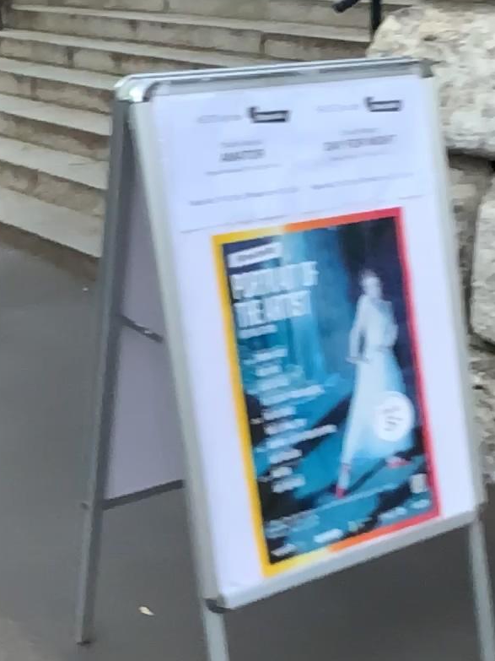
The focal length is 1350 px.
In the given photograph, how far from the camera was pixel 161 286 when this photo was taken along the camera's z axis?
7.14 feet

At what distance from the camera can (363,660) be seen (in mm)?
2645

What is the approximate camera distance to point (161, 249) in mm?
2167

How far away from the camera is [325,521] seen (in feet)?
7.83

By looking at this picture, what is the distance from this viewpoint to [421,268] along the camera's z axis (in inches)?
94.8

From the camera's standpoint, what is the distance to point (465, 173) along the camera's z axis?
343cm

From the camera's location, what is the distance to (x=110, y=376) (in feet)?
8.07

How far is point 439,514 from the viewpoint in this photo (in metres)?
2.49

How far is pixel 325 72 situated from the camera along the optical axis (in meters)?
2.38
